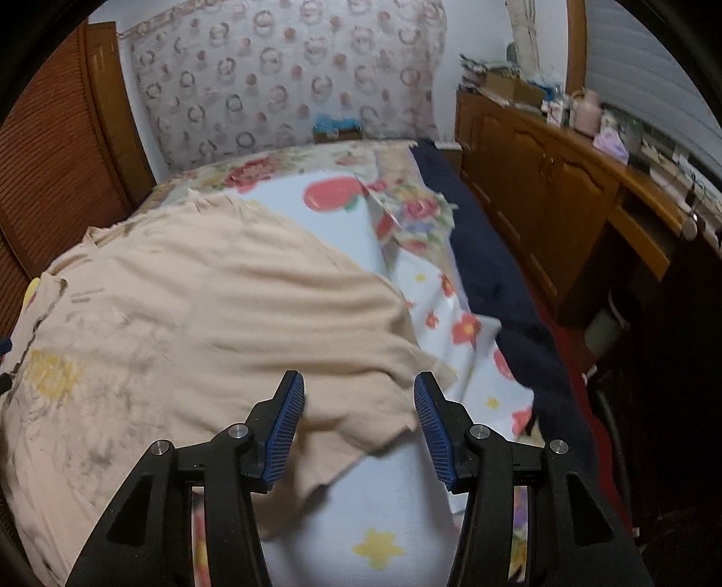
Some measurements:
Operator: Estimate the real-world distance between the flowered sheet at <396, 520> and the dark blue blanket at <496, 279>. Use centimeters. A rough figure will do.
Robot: 53
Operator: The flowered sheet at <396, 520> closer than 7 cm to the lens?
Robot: No.
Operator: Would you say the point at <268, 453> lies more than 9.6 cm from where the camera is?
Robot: No.
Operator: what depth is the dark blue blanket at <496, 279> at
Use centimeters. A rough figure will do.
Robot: 54
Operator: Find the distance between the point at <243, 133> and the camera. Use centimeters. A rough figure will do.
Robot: 154
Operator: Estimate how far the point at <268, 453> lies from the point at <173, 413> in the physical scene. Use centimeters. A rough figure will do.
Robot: 11
